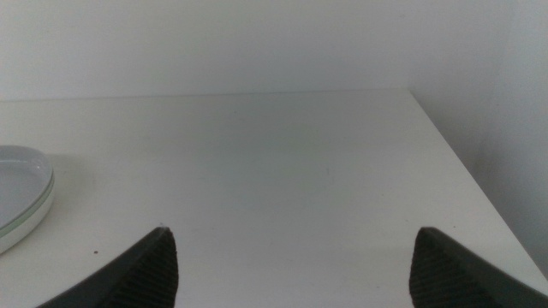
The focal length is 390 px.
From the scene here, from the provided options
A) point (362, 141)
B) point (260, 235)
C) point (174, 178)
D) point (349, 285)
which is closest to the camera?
point (349, 285)

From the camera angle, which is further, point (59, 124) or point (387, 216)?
point (59, 124)

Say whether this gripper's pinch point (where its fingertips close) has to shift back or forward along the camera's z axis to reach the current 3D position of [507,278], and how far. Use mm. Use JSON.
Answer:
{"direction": "back", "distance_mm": 33}

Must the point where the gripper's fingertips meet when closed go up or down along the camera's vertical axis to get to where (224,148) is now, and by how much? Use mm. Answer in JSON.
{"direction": "up", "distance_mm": 42}

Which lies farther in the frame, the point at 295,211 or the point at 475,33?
the point at 475,33

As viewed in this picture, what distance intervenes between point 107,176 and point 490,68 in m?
0.579

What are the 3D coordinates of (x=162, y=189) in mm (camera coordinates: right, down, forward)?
(-115, 36, 419)

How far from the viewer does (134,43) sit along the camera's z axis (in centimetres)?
58.3

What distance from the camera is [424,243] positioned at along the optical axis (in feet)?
0.360

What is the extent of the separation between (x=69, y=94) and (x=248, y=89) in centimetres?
28.8

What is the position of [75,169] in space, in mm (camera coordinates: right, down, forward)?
(-226, 16, 456)

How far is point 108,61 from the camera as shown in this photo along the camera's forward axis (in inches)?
23.52

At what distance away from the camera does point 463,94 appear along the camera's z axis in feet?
2.071

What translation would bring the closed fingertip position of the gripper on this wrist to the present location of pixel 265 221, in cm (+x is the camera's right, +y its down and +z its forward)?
(-1.0, 3.0, 25.2)

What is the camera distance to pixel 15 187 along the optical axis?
0.420 meters

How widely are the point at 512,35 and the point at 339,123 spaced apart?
0.300 meters

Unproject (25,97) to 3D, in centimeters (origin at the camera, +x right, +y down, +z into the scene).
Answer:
(-39.3, -9.4, 62.8)

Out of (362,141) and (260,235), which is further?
(362,141)

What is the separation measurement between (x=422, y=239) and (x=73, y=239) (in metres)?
0.336

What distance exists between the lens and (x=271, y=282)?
30.9 cm

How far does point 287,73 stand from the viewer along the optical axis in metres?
0.610

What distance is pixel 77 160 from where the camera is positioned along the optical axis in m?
0.474

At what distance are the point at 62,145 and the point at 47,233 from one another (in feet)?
0.581

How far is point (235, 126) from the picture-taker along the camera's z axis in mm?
542

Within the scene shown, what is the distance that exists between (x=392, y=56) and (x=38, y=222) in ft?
1.696

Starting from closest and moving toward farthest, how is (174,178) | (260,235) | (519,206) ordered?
(260,235) < (174,178) < (519,206)

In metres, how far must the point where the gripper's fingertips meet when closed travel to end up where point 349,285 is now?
0.206
